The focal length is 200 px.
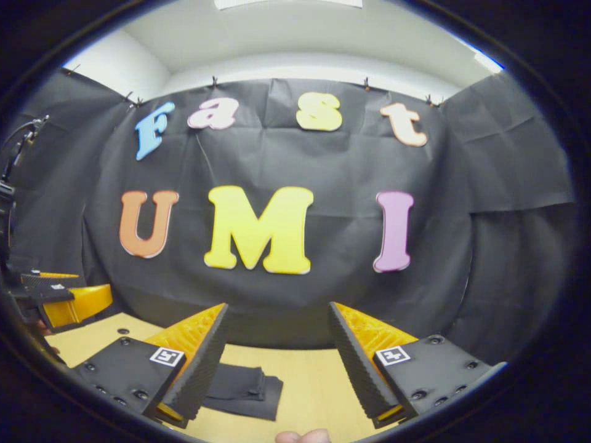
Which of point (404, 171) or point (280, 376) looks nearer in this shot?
point (280, 376)

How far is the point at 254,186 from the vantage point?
60.5 cm

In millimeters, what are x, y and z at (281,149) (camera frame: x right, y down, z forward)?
(-43, -279, 638)

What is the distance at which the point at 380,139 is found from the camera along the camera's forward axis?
68.9cm

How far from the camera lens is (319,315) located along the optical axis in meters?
0.575

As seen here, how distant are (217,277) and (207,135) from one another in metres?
0.567

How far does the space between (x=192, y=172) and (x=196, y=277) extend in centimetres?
39.9

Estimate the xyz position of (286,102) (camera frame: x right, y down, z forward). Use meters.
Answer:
(-0.024, -0.553, 0.674)

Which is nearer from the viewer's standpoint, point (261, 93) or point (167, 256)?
point (167, 256)

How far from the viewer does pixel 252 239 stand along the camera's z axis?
59.1 cm

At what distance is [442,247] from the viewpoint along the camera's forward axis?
0.628 meters

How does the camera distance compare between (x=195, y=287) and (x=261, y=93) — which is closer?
(x=195, y=287)

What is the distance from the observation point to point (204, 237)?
578 mm

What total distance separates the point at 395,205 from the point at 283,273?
458mm

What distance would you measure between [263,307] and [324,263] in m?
0.247

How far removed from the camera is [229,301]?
559 mm

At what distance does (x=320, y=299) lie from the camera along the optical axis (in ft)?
1.894
